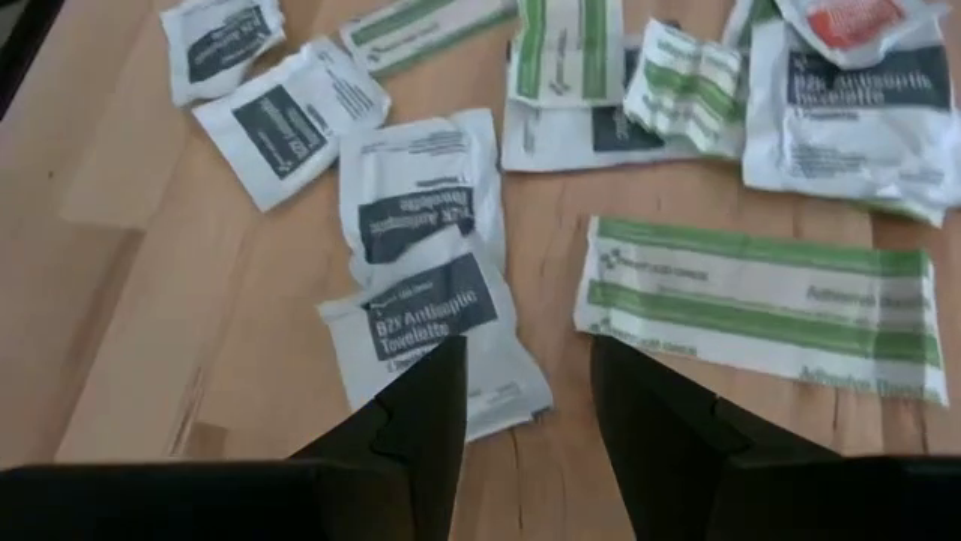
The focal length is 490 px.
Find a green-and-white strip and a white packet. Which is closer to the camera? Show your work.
Green-and-white strip: at (799, 310), depth ≈ 11.8 cm
White packet: at (275, 125), depth ≈ 16.9 cm
Comparison: 11.8 < 16.9
Closer: green-and-white strip
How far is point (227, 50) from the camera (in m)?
0.187
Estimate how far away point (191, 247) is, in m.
0.161
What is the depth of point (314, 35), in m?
0.181
